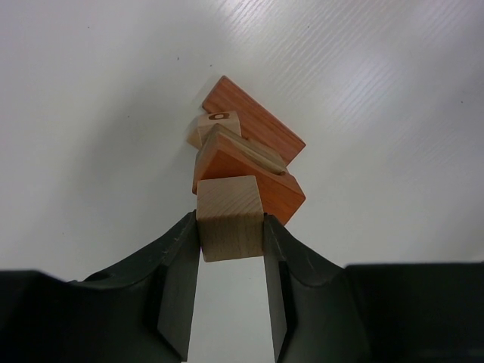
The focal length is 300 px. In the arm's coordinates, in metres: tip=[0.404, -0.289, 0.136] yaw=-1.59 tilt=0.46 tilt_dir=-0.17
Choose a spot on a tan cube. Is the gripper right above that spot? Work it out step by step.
Tan cube: at (229, 204)
Spot straight below the gripper: (231, 218)
Gap right in the picture: about -0.001 m
Gap up in the picture: about 0.011 m
Picture right, in the arm's axes = (cos(yaw), sin(yaw)) = (cos(-1.59), sin(-1.59)) = (-0.019, -1.000)
Picture up, in the arm's axes = (-sin(yaw), cos(yaw)) = (1.000, -0.019)
Move = gap right * picture right + gap up * picture up = -0.001 * (-0.019, -1.000) + 0.011 * (1.000, -0.019) = (0.011, 0.001) m
New position = tip + move = (0.404, -0.289) + (0.011, 0.001) = (0.415, -0.288) m
Distance to move = sqrt(0.011^2 + 0.001^2) = 0.011 m
Lined up (within 0.02 m)? 0.011 < 0.02, so yes
